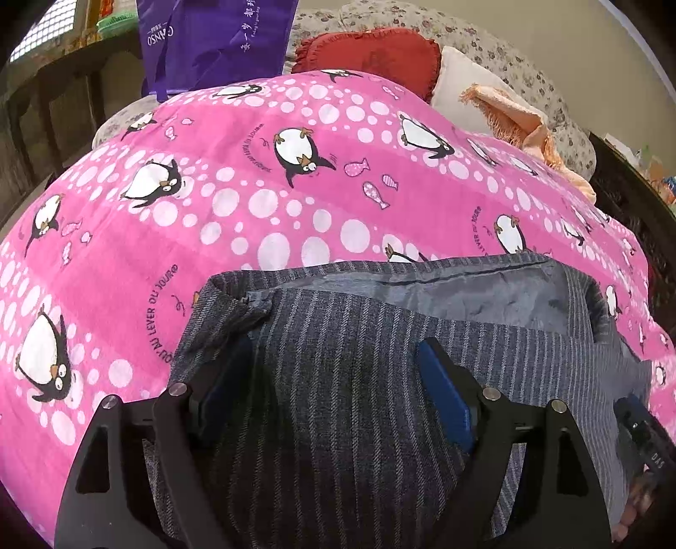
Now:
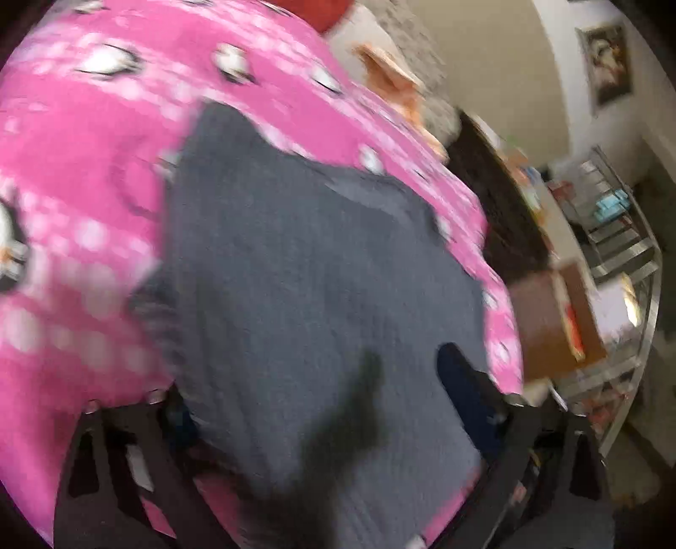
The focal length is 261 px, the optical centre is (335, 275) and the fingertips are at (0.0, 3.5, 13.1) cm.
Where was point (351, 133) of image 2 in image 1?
[470, 201]
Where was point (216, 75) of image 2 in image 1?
[274, 171]
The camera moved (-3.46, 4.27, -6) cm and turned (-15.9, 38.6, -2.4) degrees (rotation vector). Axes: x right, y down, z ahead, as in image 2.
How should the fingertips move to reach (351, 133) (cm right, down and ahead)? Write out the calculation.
In image 1: (470, 201)
Lens distortion: too large to triangulate
Depth by eye ≈ 25.3 cm
Right of the camera ≈ 1.8 cm
Down from the camera ≈ -15.5 cm
Offset = (right, down, depth) - fingertips = (1.8, -15.5, 25.3) - (0.0, 3.5, 13.1) = (1.8, -19.0, 12.2) cm
Between the fingers? no
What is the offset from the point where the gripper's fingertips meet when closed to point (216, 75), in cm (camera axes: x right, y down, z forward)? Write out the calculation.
In image 1: (274, 171)
Lens distortion: too large to triangulate
Depth by eye ≈ 14.2 cm
Right of the camera ≈ -9.3 cm
Down from the camera ≈ -15.6 cm
Offset = (right, down, depth) - fingertips = (-9.3, -15.6, 14.2) - (0.0, 3.5, 13.1) = (-9.3, -19.1, 1.1) cm
Between the fingers? no
